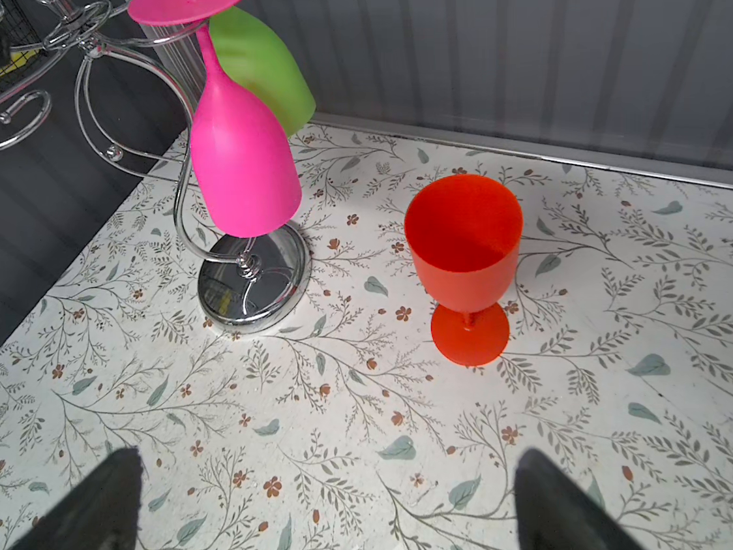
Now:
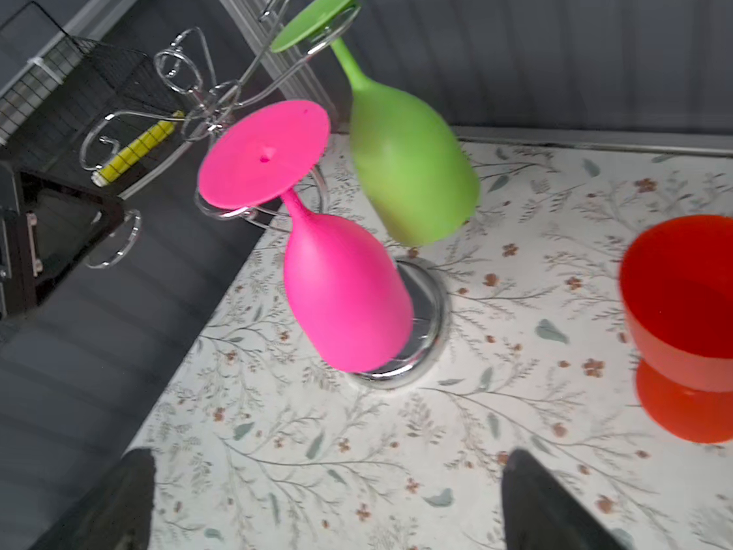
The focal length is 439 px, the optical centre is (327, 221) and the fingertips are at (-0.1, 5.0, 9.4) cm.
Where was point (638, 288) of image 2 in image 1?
[422, 230]
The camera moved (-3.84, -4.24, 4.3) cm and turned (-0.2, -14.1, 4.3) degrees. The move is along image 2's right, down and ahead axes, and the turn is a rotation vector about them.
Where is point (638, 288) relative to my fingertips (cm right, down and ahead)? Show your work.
Match in image 1: (422, 230)
Lens distortion: small
Without the rotation = (422, 230) rotated by (0.2, 14.1, -4.3) degrees = (544, 217)
Disparity in x = 544 - 638 = -94 px
Pixels from centre = 544 - 327 = 217 px
Depth = (focal length · move right - pixels from centre · move ahead) / disparity = (439 · (-3.84) - 217 · 4.3) / (-94) = (-1685.76 - 933.1) / (-94) = -2618.86 / (-94) = 27.9 cm
Right of the camera ≈ 19.9 cm
Down from the camera ≈ 4.0 cm
Offset = (right, down, depth) - fingertips = (19.9, 4.0, 27.9) - (-0.1, 5.0, 9.4) = (20.0, -1.0, 18.5) cm
Between the fingers? no
